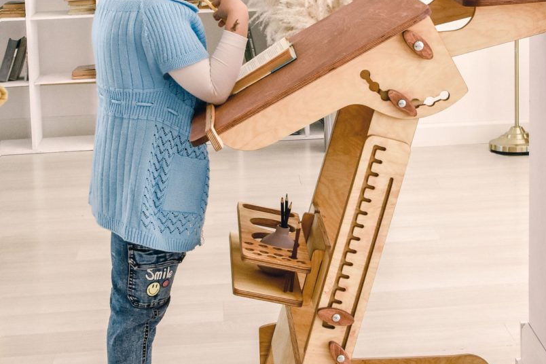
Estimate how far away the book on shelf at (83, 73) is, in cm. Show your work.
Edge pixels: (71, 74), (95, 71)
Real span: about 14.6 cm
Apparent span = sqrt((95 - 71)^2 + (74 - 71)^2) = 24 px
Focal length: about 950 px
Depth = focal length * real span / apparent span = 950 * 14.6 / 24 = 577.9 cm
